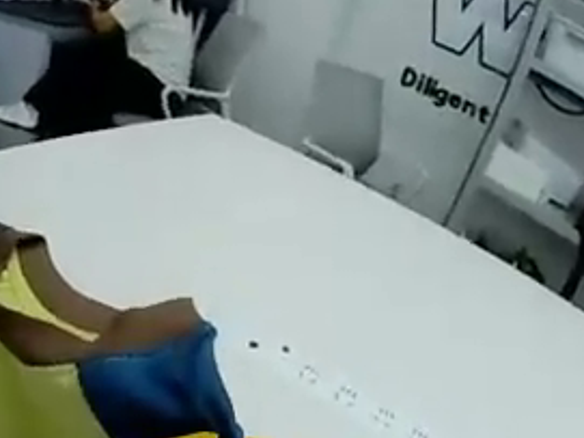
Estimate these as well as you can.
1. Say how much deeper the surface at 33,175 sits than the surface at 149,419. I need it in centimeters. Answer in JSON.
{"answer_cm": 42.1}
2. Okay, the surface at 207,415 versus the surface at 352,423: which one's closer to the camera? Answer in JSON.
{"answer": "surface at 207,415"}
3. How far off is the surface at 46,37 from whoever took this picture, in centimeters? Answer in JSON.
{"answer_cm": 166.0}
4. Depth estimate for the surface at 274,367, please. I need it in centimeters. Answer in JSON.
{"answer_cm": 40.4}
